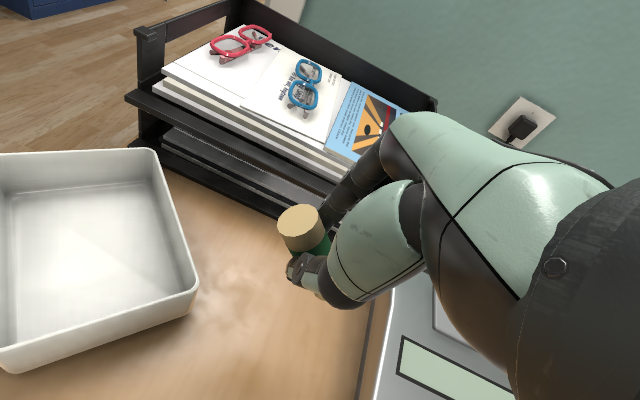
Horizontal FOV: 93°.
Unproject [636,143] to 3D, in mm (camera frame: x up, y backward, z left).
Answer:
(111, -601, -621)

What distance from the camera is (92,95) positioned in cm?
138.4

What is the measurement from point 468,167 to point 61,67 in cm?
192.2

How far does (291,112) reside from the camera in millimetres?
348

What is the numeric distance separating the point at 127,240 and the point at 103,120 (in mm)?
1335

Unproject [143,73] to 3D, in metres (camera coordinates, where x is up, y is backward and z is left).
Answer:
(0.127, -0.307, 0.177)

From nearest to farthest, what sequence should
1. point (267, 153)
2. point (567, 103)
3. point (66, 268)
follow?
point (66, 268), point (267, 153), point (567, 103)

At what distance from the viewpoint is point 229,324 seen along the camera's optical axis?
27.5 centimetres

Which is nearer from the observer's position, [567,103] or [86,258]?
[86,258]

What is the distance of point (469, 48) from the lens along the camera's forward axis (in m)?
0.561

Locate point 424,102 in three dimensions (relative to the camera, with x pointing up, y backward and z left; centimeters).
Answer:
(15.3, -48.2, -16.4)

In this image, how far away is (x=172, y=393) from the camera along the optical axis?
0.749 ft

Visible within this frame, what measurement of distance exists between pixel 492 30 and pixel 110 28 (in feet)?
6.750

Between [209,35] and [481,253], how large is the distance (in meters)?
2.540

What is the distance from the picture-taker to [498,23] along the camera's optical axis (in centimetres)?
52.8

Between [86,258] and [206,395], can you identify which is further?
[86,258]

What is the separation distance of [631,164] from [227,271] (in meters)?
0.812

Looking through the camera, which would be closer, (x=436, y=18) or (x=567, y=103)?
(x=436, y=18)

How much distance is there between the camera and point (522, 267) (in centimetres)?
5.4

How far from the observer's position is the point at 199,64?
34.3cm

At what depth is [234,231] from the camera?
0.338m

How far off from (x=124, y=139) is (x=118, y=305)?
1.289m

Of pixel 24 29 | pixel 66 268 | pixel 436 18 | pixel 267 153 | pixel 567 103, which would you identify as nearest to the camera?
pixel 66 268
